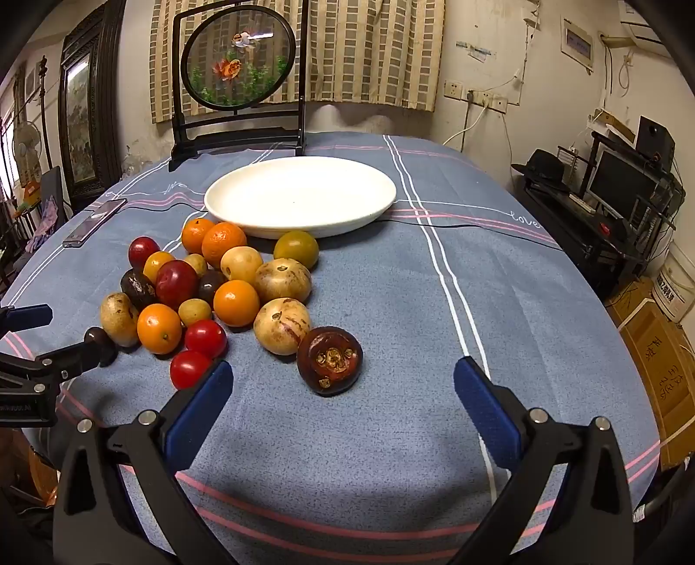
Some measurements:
Q: Measure how far the black framed round ornament at [239, 87] and the spot at [137, 287] are from each other. Report lengths in metres. Roughly is fine. Number only.
A: 0.58
Q: Looking at this photo, what's the depth of the brown mangosteen at [330, 360]? Report lengths in metres. Roughly is fine. Number only.
A: 0.15
Q: What is the distance between the camera and the empty white plate at [300, 196]? Report lengths in metres. Roughly is fine. Number only.
A: 0.36
Q: depth check: the spot at [533, 418] vs the spot at [570, 268], which is farther
A: spot at [570, 268]
Q: How far away does the black framed round ornament at [239, 87] sit from the point where this was shot? Report lengths in metres. Roughly is fine. Number only.
A: 0.48
Q: What distance is the spot at [137, 287] from the camera at? Report lengths in metres. Roughly is fine. Number only.
A: 0.17
